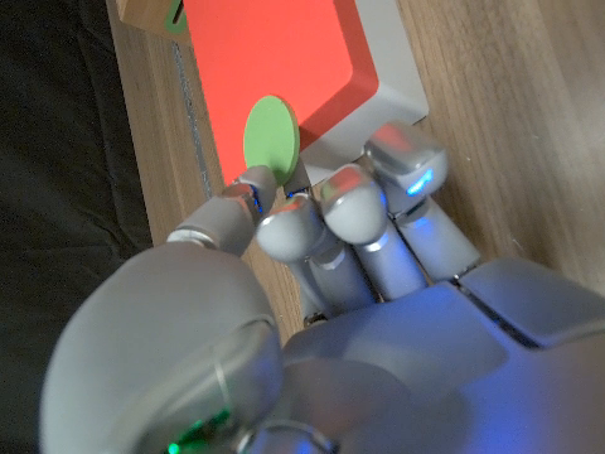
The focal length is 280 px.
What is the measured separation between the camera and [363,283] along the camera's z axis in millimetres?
99

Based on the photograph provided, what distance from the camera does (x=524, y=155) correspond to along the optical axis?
0.478 ft

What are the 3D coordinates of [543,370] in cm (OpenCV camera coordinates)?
(4.5, 2.5, 4.9)

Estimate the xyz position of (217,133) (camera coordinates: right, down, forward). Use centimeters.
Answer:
(-6.1, -6.3, 21.3)

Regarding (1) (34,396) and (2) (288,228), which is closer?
(2) (288,228)

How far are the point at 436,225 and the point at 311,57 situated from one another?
0.10m

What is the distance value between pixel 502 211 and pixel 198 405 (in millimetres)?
175

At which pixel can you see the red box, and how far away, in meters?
(293,57), 0.153 meters

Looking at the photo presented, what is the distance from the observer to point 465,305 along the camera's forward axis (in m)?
0.07

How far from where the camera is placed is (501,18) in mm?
151

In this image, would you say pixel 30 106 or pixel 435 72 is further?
pixel 30 106

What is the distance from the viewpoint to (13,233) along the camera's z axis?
0.48 metres

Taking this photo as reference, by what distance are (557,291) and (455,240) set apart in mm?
30

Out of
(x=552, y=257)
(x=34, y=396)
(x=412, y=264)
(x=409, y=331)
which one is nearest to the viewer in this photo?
(x=409, y=331)

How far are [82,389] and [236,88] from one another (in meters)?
0.18

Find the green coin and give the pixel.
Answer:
(270, 134)

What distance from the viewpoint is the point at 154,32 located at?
321mm

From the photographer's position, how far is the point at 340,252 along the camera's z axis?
3.75 inches

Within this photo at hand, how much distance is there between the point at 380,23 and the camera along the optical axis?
0.533ft
